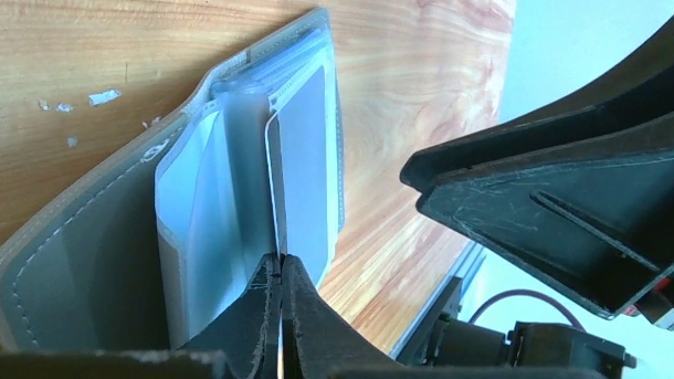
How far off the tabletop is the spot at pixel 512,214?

About 81 mm

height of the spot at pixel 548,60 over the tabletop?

About 41 mm

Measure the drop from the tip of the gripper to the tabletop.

About 24 mm

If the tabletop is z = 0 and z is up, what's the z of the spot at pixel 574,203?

About 98 mm

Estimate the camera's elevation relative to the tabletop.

About 97 mm

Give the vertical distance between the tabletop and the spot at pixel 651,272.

About 124 mm

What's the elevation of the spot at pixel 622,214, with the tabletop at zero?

About 113 mm

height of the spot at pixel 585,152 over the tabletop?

About 98 mm

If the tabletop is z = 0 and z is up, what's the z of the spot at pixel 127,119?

About 0 mm

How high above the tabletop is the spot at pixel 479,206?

About 72 mm

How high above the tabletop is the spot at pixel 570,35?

About 60 mm

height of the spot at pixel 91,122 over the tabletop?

About 0 mm

